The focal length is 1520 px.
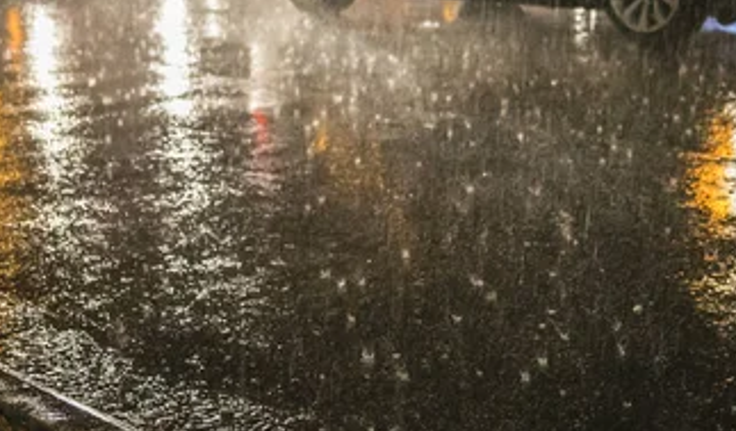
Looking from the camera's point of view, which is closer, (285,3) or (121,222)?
(121,222)

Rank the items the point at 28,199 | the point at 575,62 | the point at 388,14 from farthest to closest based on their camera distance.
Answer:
the point at 388,14, the point at 575,62, the point at 28,199

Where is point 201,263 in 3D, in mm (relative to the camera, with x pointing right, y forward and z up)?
(-581, 5372, -167)

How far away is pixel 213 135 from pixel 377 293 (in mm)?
2885

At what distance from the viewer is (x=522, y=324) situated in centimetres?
452

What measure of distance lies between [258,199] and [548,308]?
191 centimetres

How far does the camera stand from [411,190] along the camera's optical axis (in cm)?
628

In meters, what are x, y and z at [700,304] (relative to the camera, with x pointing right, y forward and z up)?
(1.04, 4.68, -0.28)

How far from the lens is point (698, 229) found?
5555 mm

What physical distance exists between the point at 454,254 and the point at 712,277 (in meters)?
0.90

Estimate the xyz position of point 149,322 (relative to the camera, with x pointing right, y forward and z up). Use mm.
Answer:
(-670, 4734, -328)

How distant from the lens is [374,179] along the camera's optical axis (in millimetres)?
6518

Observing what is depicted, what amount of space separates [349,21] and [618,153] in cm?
564

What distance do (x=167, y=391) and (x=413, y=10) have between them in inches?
368

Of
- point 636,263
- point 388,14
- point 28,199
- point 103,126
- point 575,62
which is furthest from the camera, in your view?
point 388,14

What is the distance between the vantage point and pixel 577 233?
5531mm

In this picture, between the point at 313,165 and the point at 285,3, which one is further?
the point at 285,3

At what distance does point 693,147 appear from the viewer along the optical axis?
6.96 metres

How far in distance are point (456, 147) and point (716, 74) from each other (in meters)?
2.63

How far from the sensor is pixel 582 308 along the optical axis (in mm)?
4657

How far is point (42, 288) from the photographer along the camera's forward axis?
5121mm

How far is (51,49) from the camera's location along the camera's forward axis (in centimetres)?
1095

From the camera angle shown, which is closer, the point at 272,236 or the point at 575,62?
the point at 272,236
